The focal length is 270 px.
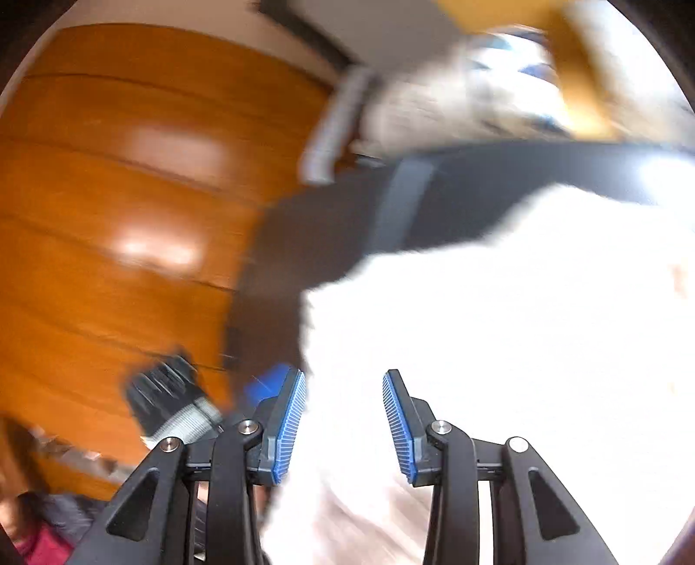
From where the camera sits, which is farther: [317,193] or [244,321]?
[244,321]

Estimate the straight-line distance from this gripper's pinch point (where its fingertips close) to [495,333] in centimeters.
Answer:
9.3

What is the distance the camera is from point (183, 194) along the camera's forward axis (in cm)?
90.8

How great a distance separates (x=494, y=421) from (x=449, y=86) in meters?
0.512

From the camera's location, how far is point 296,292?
0.390 meters

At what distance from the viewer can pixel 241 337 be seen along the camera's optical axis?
57.6 centimetres

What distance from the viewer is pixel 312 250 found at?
382 mm

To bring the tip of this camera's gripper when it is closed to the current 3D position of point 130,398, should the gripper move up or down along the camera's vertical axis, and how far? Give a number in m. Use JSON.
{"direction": "down", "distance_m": 0.051}

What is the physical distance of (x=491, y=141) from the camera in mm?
166

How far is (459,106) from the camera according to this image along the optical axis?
1.098 ft

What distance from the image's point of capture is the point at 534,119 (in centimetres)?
24.8

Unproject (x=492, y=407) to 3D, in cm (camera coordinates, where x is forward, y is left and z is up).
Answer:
(12.7, -8.6, -5.9)

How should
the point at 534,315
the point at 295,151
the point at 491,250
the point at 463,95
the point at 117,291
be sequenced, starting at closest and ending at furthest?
the point at 534,315 < the point at 491,250 < the point at 463,95 < the point at 117,291 < the point at 295,151

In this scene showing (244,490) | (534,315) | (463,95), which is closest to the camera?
(244,490)

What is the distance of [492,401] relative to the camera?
12.8 cm

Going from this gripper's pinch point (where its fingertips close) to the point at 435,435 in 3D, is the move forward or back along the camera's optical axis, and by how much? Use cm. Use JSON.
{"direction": "back", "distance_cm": 6.2}

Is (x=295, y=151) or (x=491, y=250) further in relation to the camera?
(x=295, y=151)

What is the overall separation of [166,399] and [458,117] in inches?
22.72

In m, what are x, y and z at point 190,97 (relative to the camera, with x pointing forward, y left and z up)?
(0.782, 0.678, 0.923)

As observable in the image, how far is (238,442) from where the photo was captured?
0.223 ft

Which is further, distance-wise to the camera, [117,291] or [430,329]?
[117,291]

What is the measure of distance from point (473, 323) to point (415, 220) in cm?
11.3

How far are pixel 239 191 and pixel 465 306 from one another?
1131 millimetres

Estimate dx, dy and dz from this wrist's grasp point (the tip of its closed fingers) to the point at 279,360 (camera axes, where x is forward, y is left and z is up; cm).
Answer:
(24.5, 9.2, -4.6)

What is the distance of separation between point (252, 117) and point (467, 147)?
46.49 inches

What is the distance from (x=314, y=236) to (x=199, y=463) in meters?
0.367

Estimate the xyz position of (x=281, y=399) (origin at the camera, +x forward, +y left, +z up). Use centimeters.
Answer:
(9.3, 2.2, -3.6)
